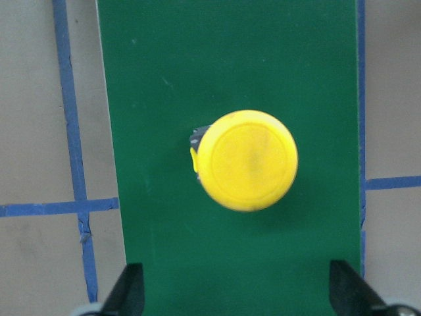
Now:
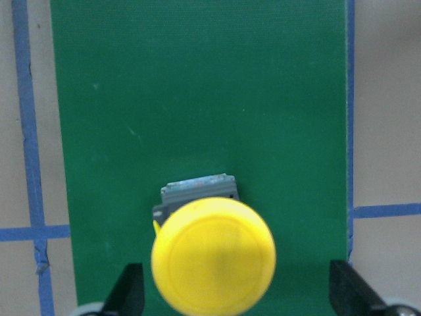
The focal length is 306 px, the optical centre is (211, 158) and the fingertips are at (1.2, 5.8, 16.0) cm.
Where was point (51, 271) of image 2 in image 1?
[93, 240]
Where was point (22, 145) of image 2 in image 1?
[65, 129]
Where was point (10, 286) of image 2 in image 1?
[57, 254]
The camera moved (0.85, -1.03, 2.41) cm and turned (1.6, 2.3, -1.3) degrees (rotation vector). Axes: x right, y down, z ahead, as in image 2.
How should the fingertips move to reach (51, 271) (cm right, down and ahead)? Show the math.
Match in image 1: (93, 240)
Lens distortion: small
Corrected for the turn = (93, 240) rotated by (-1.6, -2.3, 1.3) degrees = (76, 248)
Disparity in x = 76 − 51 = 25 px
Pixels from centre = 76 − 211 = -135 px
Depth = (focal length × move right − pixels from centre × move ahead) ÷ disparity = (306 × 0.85 − (-135) × 2.41) ÷ 25 = (260.1 − (-325.35)) ÷ 25 = 585.45 ÷ 25 = 23.4 cm
Right of the camera = (x − centre x) × depth ÷ focal length = (51 − 211) × 23.4 ÷ 306 = -12.2 cm
Down from the camera = (y − centre y) × depth ÷ focal length = (271 − 158) × 23.4 ÷ 306 = 8.6 cm
Offset = (right, down, depth) − fingertips = (-12.2, 8.6, 23.4) − (1.2, 5.8, 16.0) = (-13.4, 2.8, 7.4) cm
Would the fingertips close on that exact spot? no
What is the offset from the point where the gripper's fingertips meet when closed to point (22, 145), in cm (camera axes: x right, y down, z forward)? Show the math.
Match in image 1: (65, 129)
Lens distortion: small
Corrected for the turn = (65, 129) rotated by (-1.6, -2.3, 1.3) degrees = (51, 134)
Disparity in x = 51 − 22 = 29 px
Pixels from centre = 51 − 211 = -160 px
Depth = (focal length × move right − pixels from centre × move ahead) ÷ disparity = (306 × 0.85 − (-160) × 2.41) ÷ 29 = (260.1 − (-385.6)) ÷ 29 = 645.7 ÷ 29 = 22.3 cm
Right of the camera = (x − centre x) × depth ÷ focal length = (22 − 211) × 22.3 ÷ 306 = -13.8 cm
Down from the camera = (y − centre y) × depth ÷ focal length = (145 − 158) × 22.3 ÷ 306 = -0.9 cm
Offset = (right, down, depth) − fingertips = (-13.8, -0.9, 22.3) − (1.2, 5.8, 16.0) = (-15.0, -6.7, 6.3) cm
Would the fingertips close on that exact spot? no
